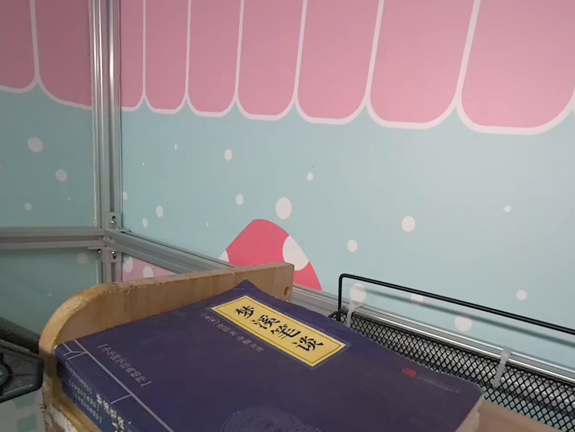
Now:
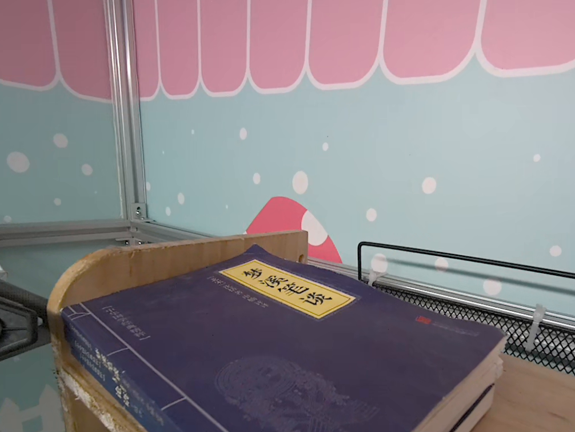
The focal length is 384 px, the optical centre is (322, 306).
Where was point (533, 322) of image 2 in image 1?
[500, 361]
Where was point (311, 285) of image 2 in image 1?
[302, 328]
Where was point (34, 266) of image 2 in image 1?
[0, 273]
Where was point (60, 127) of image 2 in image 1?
[36, 131]
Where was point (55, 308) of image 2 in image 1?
[49, 345]
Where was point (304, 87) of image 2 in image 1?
[292, 118]
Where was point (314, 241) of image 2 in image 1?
[296, 268]
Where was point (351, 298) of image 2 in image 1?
[342, 344]
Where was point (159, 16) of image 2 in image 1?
[147, 30]
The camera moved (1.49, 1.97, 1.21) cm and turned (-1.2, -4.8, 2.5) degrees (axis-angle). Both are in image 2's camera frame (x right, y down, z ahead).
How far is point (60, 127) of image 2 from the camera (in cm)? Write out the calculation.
Match in image 1: (36, 131)
Lens distortion: small, but non-square pixels can throw off triangulation
Depth by eye ≈ 63.4 cm
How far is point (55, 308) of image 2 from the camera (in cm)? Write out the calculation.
Match in image 1: (49, 345)
Lens distortion: small
With the camera's turn undone = (49, 345) rotated by (1.2, 4.8, -2.5) degrees = (97, 346)
Disparity in x = 97 - 55 = 42 px
Pixels from centre = 97 - 322 = -225 px
Depth = (focal length * move right - pixels from centre * move ahead) / disparity = (384 * 1.49 - (-225) * 1.21) / 42 = (572.16 - (-272.25)) / 42 = 844.41 / 42 = 20.1 cm
